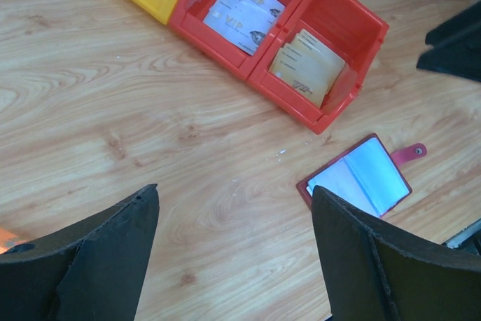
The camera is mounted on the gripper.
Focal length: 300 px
TCP approach distance the card holder at column 358, row 175: 16.3 cm
fingertip-to-card holder at column 358, row 175 lateral offset: right 17.0 cm
